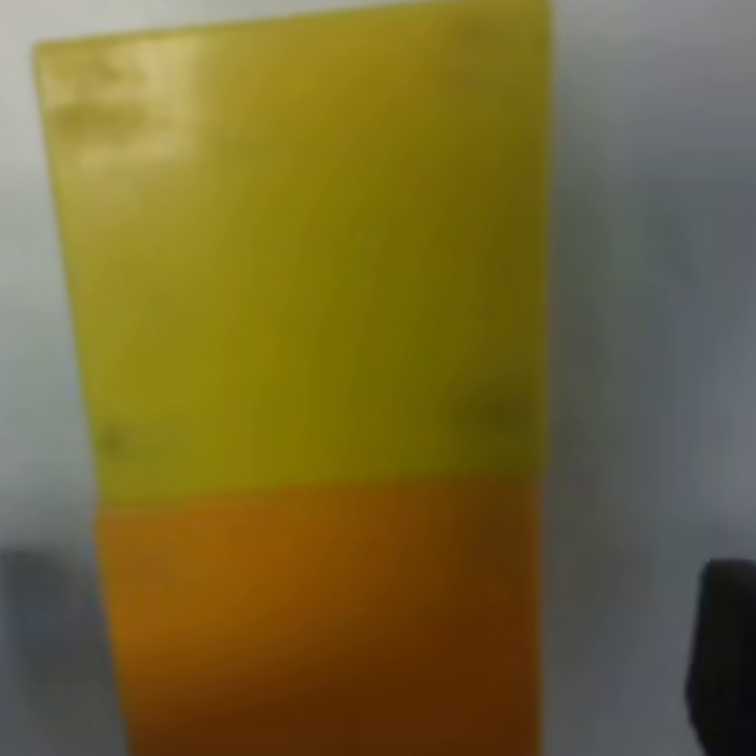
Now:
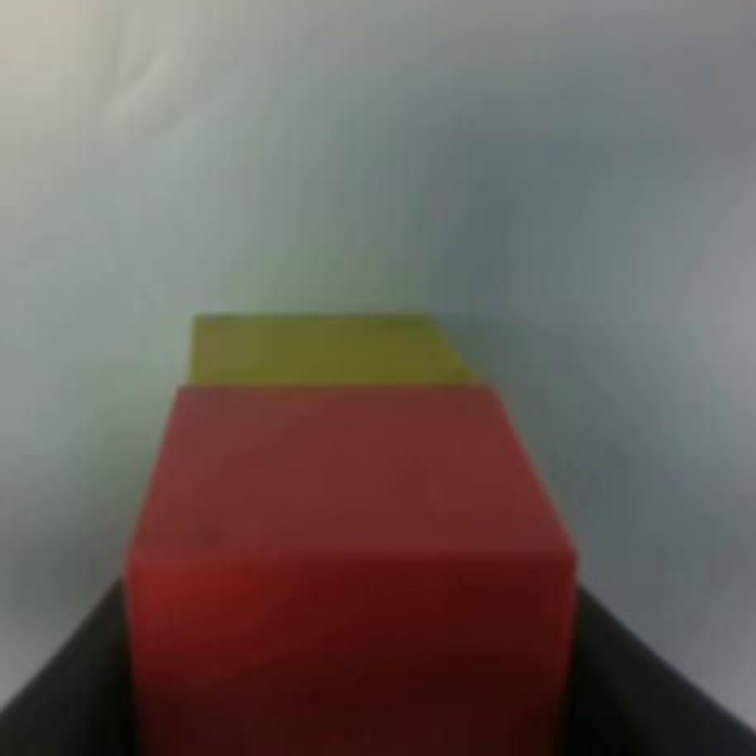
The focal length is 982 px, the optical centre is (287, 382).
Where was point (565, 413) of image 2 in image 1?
[653, 160]
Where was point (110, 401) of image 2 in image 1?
[18, 214]
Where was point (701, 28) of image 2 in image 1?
out of view
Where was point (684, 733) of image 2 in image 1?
on the gripper
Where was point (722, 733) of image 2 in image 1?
on the gripper
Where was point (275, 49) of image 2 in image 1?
out of view
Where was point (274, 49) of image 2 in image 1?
out of view
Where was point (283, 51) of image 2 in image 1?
out of view
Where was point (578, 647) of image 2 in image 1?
on the gripper
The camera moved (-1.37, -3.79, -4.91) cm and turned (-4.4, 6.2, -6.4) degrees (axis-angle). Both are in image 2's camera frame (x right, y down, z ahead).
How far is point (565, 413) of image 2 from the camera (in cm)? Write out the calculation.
In image 1: (653, 160)
Lens distortion: small
Without the rotation = (653, 160) rotated by (4.4, -6.2, 6.4) degrees = (568, 125)
Shift in y = 125 - 413 = -288 px
Pixels from centre = 125 - 382 = -257 px
Depth = (focal length * move down - pixels from centre * move ahead) / shift = (982 * (-3.79) - (-257) * (-4.91)) / (-288) = (-3721.78 - 1261.87) / (-288) = -4983.65 / (-288) = 17.3 cm
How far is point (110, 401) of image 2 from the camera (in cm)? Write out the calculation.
In image 1: (18, 214)
Lens distortion: small
Without the rotation = (18, 214) rotated by (4.4, -6.2, 6.4) degrees = (-80, 91)
Shift in y = 91 - 401 = -310 px
Pixels from centre = 91 - 382 = -291 px
Depth = (focal length * move down - pixels from centre * move ahead) / shift = (982 * (-3.79) - (-291) * (-4.91)) / (-310) = (-3721.78 - 1428.81) / (-310) = -5150.59 / (-310) = 16.6 cm
